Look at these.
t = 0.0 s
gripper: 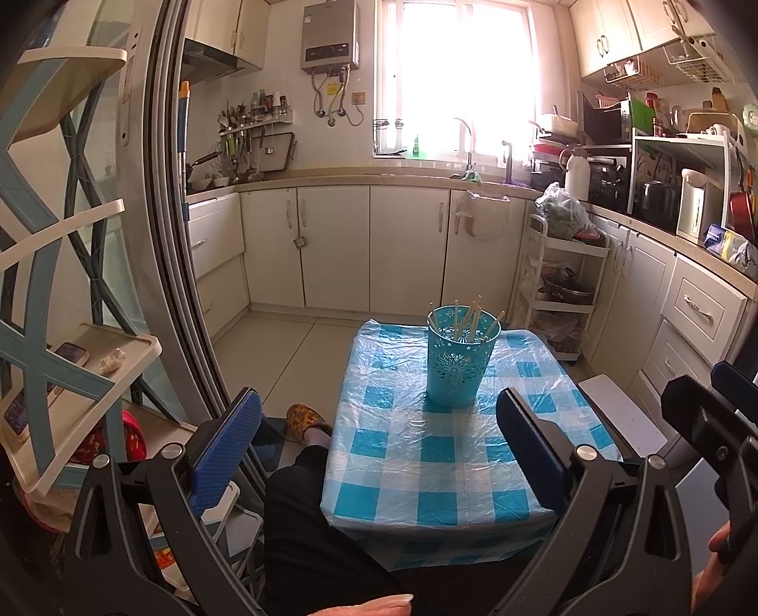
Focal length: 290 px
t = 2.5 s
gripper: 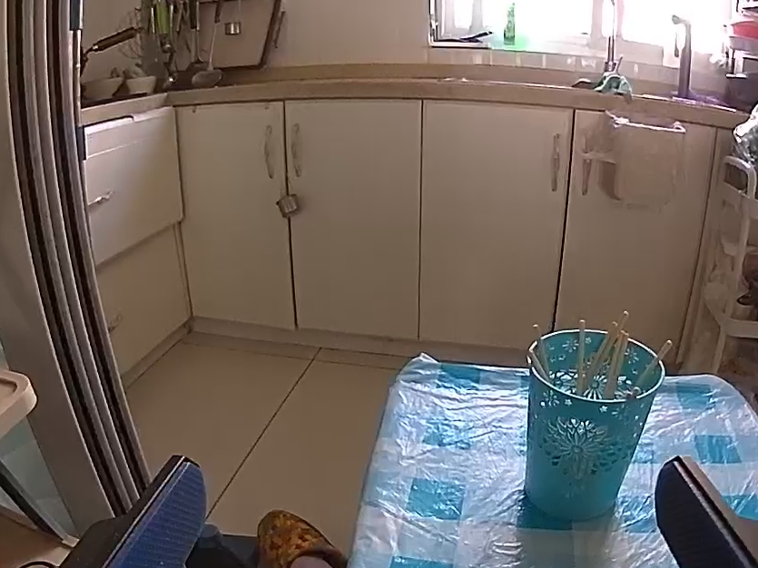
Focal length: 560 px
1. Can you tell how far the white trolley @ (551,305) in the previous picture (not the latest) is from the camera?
Looks like 111.5 cm.
